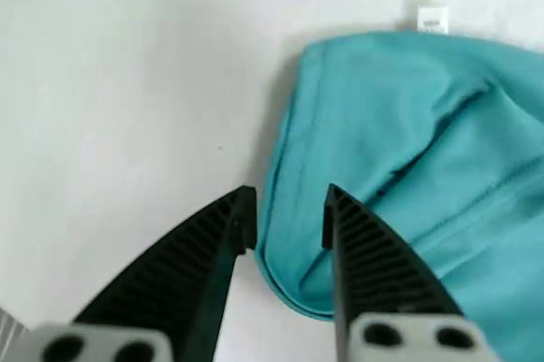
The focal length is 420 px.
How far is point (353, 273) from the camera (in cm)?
9.5
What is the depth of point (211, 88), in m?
0.236
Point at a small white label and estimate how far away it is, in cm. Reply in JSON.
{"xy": [433, 20], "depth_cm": 20.8}
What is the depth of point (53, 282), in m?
0.259
